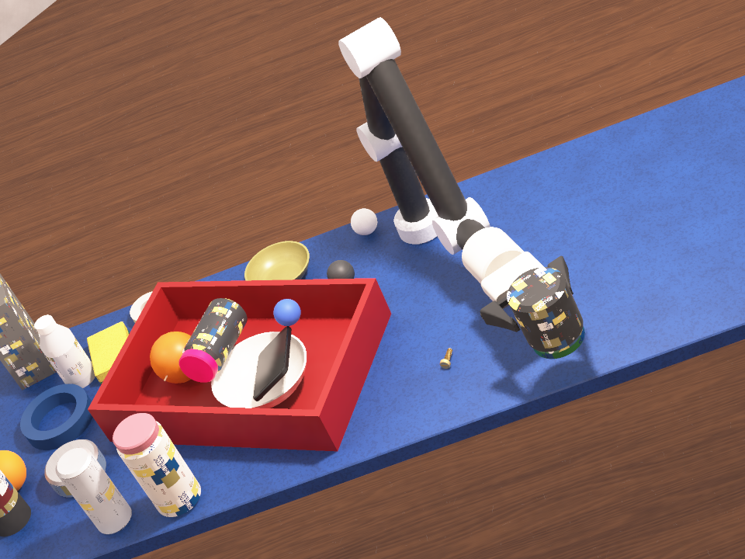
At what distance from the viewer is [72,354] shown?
211.1 centimetres

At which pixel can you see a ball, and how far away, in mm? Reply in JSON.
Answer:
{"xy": [364, 221], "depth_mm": 2165}

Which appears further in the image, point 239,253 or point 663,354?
point 239,253

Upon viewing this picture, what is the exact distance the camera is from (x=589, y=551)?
8.322ft

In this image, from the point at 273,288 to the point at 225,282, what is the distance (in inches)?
3.38

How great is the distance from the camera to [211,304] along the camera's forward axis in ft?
6.669

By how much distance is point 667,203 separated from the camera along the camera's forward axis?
2.021 meters

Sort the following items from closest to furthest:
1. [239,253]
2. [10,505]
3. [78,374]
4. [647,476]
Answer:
[10,505] → [78,374] → [647,476] → [239,253]

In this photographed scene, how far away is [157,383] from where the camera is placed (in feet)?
6.872

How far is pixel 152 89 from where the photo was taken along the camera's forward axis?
4295 millimetres

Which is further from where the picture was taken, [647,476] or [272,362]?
[647,476]

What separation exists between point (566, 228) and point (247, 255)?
5.232 feet

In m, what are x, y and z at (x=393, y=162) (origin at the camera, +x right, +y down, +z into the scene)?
(0.031, -0.174, 2.044)

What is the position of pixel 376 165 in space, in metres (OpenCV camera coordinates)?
(0.011, -0.301, 3.621)

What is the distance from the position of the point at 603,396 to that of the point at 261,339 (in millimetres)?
1002

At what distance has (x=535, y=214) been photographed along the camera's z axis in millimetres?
2097

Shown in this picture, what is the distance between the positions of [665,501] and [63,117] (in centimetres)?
253.1

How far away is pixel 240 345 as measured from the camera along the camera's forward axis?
2.035 metres
